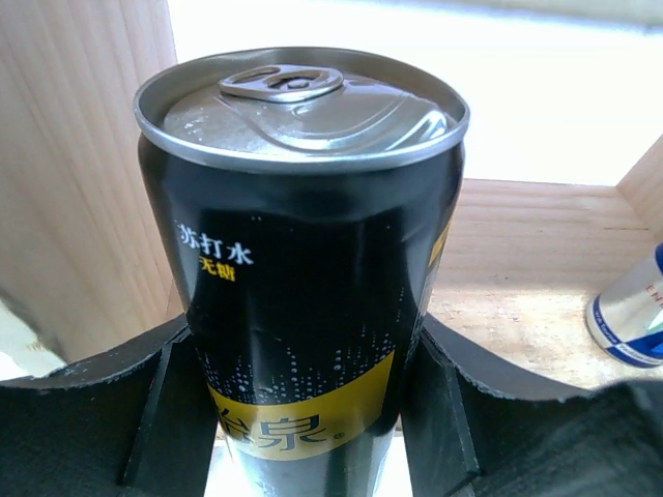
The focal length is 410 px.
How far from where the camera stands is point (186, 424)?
0.311 feet

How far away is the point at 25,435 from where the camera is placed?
49mm

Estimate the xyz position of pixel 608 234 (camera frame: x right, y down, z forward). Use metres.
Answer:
(0.225, -0.013, 0.324)

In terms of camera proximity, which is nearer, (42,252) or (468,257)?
(42,252)

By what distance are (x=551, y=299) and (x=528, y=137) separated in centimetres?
13.8

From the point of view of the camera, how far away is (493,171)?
1.167 ft

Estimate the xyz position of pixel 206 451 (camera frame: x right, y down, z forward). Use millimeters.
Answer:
(-34, 55, 110)

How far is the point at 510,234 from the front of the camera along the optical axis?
0.31m

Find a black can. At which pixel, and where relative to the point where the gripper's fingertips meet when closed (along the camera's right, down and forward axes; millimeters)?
[300,259], offset (2, -16, -89)

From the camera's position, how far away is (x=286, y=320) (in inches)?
2.68

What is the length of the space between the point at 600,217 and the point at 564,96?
0.11m

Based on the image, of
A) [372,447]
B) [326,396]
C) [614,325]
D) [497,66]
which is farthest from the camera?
[497,66]

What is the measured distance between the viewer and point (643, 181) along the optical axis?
33.9 centimetres

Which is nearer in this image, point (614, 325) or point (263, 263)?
point (263, 263)

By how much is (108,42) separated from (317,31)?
0.16 m

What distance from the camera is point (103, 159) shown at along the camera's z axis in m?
0.13

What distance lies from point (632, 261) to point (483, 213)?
0.387ft

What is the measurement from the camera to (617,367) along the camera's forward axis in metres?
0.25
